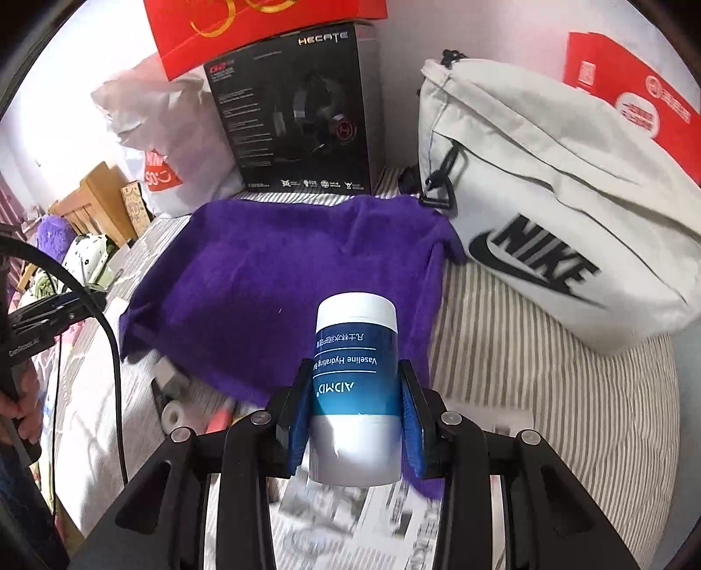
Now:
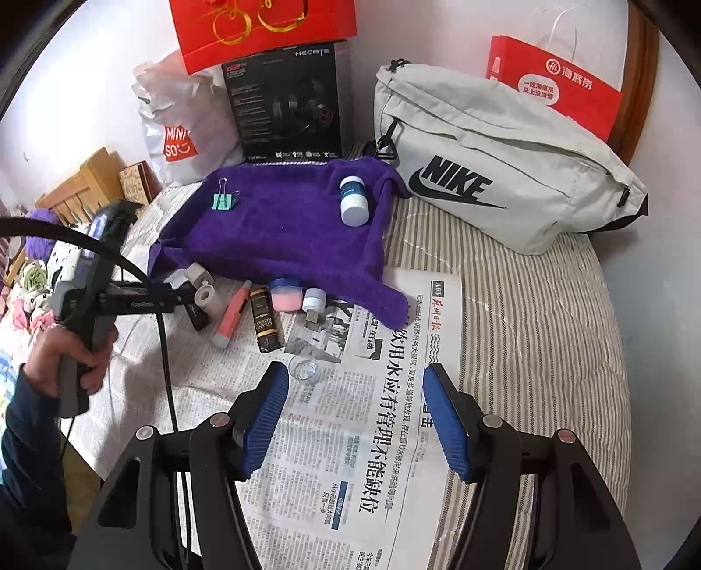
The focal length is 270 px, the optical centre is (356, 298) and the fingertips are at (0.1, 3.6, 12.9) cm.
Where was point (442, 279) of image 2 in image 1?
[510, 418]
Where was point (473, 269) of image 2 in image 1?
[550, 386]
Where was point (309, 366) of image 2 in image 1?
[310, 536]
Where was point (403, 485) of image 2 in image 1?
out of view
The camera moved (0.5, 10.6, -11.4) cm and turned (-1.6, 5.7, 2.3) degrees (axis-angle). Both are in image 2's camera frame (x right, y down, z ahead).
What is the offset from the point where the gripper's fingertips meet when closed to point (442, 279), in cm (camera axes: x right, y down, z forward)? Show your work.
In image 1: (510, 418)
Lens distortion: too large to triangulate
Depth ≈ 29.3 cm
Right of the camera ≈ 9.7 cm
Down from the camera ≈ -2.2 cm
From the fingertips = (right, down, depth) - fingertips = (9.7, -2.2, 29.3) - (0.1, 3.6, 12.9) = (9.6, -5.8, 16.4) cm
Between the fingers? no
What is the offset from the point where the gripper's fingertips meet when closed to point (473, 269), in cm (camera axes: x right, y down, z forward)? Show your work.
In image 1: (550, 386)
Lens distortion: too large to triangulate
Depth ≈ 31.1 cm
Right of the camera ≈ 14.6 cm
Down from the camera ≈ -3.5 cm
From the fingertips = (right, down, depth) - fingertips = (14.6, -3.5, 31.1) - (0.1, 3.6, 12.9) = (14.5, -7.1, 18.2) cm
Between the fingers? no
